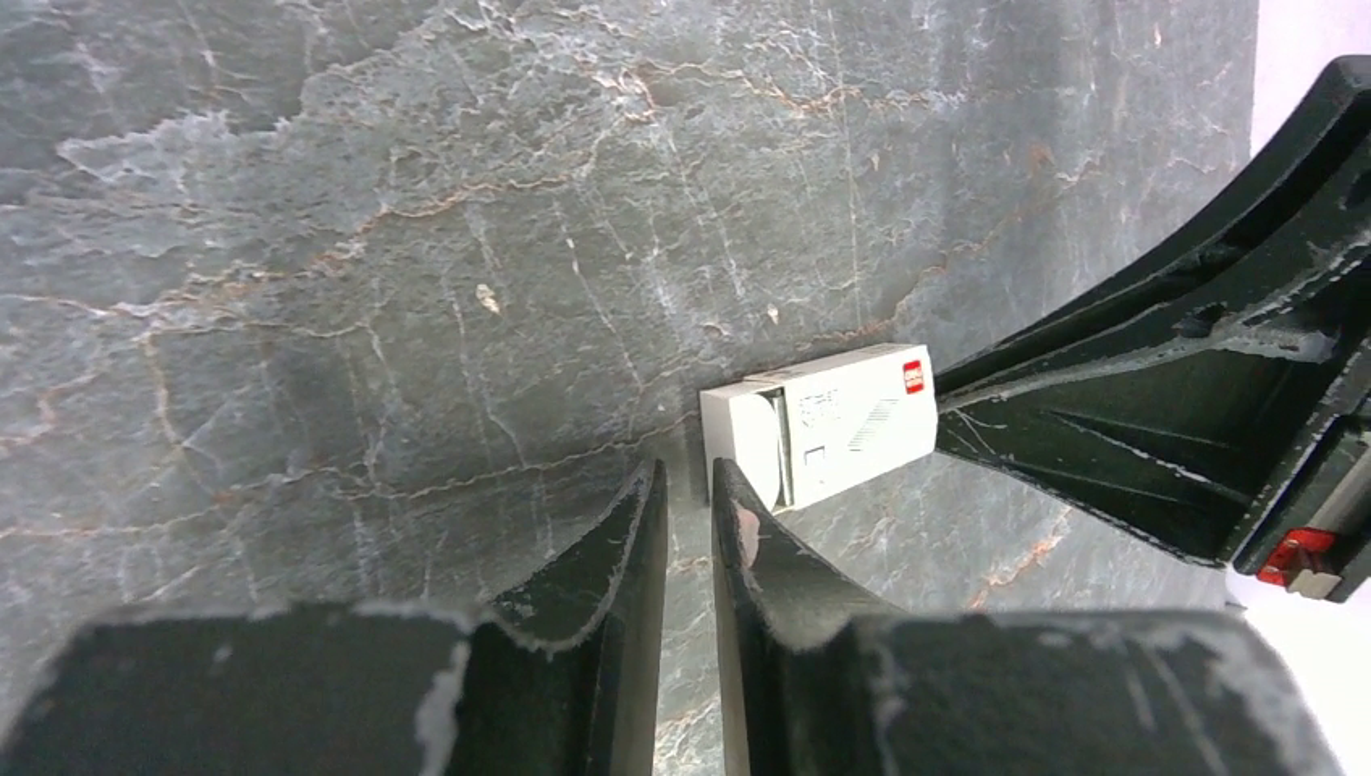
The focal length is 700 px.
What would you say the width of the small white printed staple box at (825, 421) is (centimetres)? The breadth of the small white printed staple box at (825, 421) is about 3.2 cm.
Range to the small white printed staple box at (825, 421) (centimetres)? From the viewpoint of this photo, the small white printed staple box at (825, 421) is 16.4 cm away.
